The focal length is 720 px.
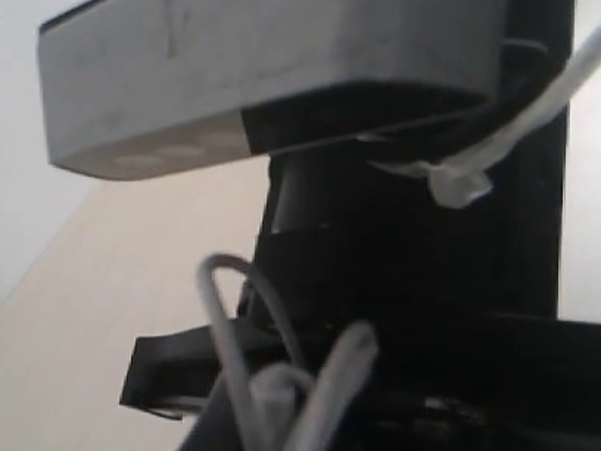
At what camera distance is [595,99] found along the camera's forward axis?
2.346 ft

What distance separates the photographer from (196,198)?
0.802 meters

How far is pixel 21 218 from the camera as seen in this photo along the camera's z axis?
0.780 metres

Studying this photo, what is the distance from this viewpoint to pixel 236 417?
0.096m

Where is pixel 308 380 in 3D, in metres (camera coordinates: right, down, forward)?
(0.001, 0.023, 0.109)

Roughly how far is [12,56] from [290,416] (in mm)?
748

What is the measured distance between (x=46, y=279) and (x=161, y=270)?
0.145m

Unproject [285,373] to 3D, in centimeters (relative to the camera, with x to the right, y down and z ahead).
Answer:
(-0.2, 2.3, 11.2)

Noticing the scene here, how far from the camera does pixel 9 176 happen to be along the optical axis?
760mm

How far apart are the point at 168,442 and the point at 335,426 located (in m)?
0.513

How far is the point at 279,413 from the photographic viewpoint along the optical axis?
9.9cm

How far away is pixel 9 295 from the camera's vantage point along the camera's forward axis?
2.540 ft

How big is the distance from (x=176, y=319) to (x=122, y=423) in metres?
0.110

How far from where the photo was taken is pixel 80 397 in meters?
0.637

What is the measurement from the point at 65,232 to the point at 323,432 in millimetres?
790

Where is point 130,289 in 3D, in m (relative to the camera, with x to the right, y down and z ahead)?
(-0.172, 0.065, 0.722)

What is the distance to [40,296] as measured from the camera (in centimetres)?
76.0
